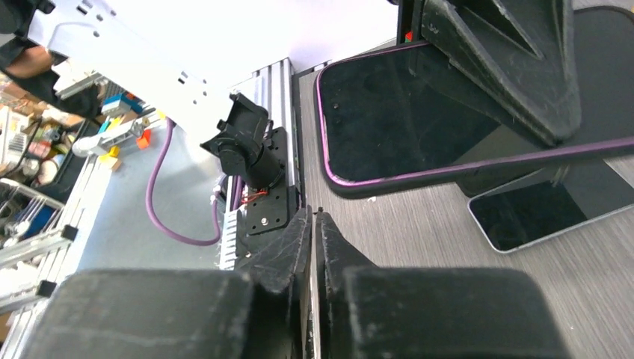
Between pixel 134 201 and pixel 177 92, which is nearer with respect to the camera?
pixel 177 92

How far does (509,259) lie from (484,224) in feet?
0.140

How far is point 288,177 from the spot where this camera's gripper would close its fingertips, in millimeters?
366

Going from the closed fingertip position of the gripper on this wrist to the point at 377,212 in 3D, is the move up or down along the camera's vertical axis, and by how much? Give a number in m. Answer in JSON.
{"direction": "down", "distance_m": 0.026}

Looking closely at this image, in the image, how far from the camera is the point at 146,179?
677 millimetres

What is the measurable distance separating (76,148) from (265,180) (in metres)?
0.624

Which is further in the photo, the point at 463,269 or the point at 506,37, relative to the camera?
the point at 506,37

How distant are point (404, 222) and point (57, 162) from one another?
2.879 meters

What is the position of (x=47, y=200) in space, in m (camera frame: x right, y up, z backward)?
(-1.914, -0.138, -2.255)

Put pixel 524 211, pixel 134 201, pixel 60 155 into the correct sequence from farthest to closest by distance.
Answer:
pixel 60 155
pixel 134 201
pixel 524 211

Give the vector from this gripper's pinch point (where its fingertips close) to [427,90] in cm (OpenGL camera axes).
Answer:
(5.4, 5.9, -0.2)

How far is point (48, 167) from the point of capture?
2.292 m

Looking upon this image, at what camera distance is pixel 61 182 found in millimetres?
2437

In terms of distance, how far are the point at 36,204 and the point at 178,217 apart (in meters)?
2.362

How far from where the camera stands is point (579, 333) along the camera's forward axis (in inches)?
11.11

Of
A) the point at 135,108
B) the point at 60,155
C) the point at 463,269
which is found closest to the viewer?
the point at 463,269

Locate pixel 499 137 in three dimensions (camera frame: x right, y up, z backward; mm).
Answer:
(75, 18, -134)

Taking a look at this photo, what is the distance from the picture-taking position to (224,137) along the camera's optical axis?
40.2 cm

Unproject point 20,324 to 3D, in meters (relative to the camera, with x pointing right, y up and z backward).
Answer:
(-0.557, -0.268, -0.600)

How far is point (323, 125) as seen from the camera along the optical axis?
15.5 centimetres

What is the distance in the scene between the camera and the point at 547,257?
322 millimetres

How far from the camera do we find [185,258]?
51.6 centimetres

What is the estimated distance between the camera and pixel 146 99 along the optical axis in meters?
0.365

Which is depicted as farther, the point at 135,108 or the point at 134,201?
the point at 135,108

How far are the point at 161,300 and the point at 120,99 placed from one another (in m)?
0.942

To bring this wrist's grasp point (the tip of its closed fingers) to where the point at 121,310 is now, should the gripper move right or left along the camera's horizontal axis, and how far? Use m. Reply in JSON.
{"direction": "left", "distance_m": 0.016}

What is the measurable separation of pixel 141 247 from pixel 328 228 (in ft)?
1.858
